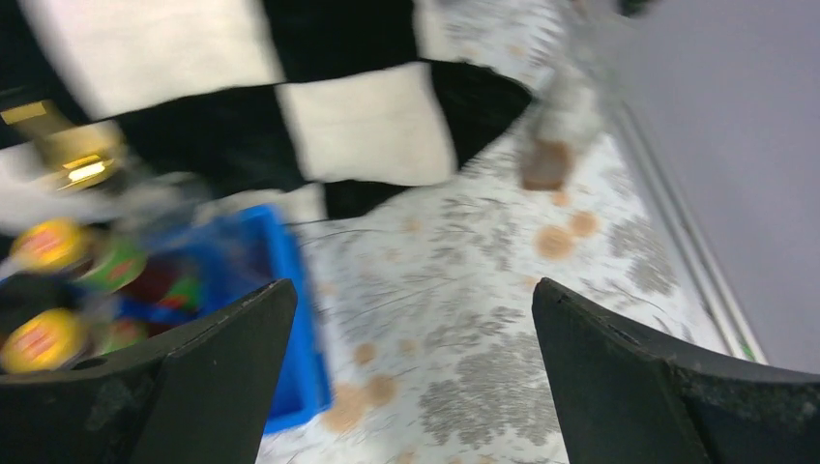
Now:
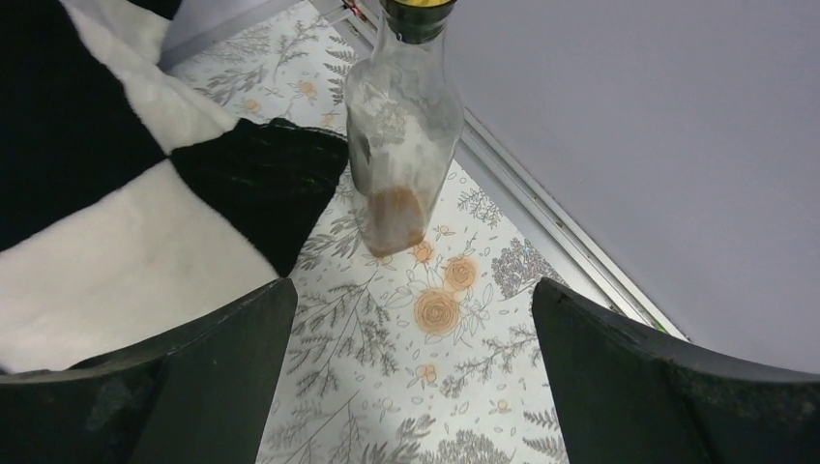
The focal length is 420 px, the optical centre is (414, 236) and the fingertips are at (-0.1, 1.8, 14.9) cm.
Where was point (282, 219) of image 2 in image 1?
[468, 135]
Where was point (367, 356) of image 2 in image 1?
[491, 252]
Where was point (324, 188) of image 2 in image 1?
[498, 124]
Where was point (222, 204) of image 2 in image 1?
[445, 105]
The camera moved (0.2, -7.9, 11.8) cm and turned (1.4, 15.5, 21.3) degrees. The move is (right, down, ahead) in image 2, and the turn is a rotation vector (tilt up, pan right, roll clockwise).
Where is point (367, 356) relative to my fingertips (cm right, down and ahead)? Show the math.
Same point in image 1: (491, 252)
Lens distortion: small
With the camera's turn undone = (491, 252) rotated by (-1.4, -15.5, -21.3) degrees = (381, 254)
Shift in y = 254 - 356 = -102 px
Pixels from centre = 254 - 236 = 18 px
Depth = (focal length * move down - pixels from centre * move ahead) / shift = (420 * (-7.9) - 18 * 11.8) / (-102) = (-3318 - 212.4) / (-102) = -3530.4 / (-102) = 34.6 cm
Right of the camera = (x - centre x) * depth / focal length = (367 - 414) * 34.6 / 420 = -3.9 cm
Down from the camera = (y - centre y) * depth / focal length = (356 - 236) * 34.6 / 420 = 9.9 cm
From the fingertips = (right, down, depth) - fingertips = (-3.9, 9.9, 34.6) - (-0.1, 1.8, 14.9) = (-3.8, 8.1, 19.7) cm
Between the fingers? no
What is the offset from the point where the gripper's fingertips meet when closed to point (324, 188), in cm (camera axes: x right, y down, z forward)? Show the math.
Same point in image 1: (498, 124)
Lens distortion: small
With the camera's turn undone = (498, 124) rotated by (-1.4, -15.5, -21.3) degrees = (342, 133)
Shift in y = 133 - 188 = -55 px
Pixels from centre = 133 - 236 = -103 px
Depth = (focal length * move down - pixels from centre * move ahead) / shift = (420 * (-7.9) - (-103) * 11.8) / (-55) = (-3318 - (-1215.4)) / (-55) = -2102.6 / (-55) = 38.2 cm
Right of the camera = (x - centre x) * depth / focal length = (324 - 414) * 38.2 / 420 = -8.2 cm
Down from the camera = (y - centre y) * depth / focal length = (188 - 236) * 38.2 / 420 = -4.4 cm
From the fingertips = (right, down, depth) - fingertips = (-8.2, -4.4, 38.2) - (-0.1, 1.8, 14.9) = (-8.1, -6.2, 23.3) cm
Between the fingers? no
